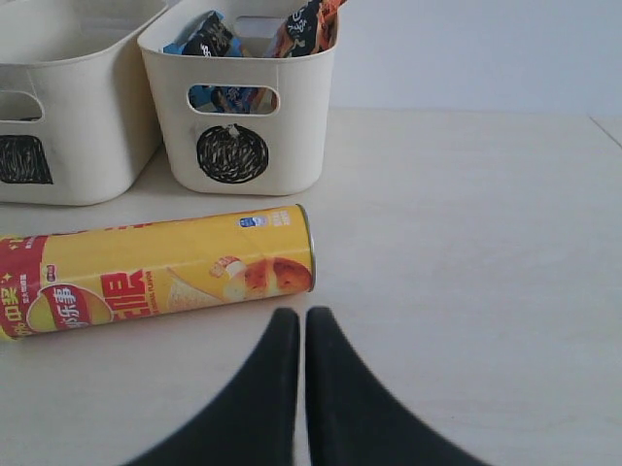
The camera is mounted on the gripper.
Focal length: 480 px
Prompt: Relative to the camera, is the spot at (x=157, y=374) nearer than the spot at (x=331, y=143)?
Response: Yes.

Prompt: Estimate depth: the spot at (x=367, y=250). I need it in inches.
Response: It's 16.4 in away.

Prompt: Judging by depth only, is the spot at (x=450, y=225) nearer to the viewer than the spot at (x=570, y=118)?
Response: Yes.

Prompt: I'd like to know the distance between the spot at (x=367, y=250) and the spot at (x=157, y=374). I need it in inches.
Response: Looks like 7.7 in.

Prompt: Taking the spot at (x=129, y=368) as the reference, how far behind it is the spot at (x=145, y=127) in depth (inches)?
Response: The gap is 7.2 in.

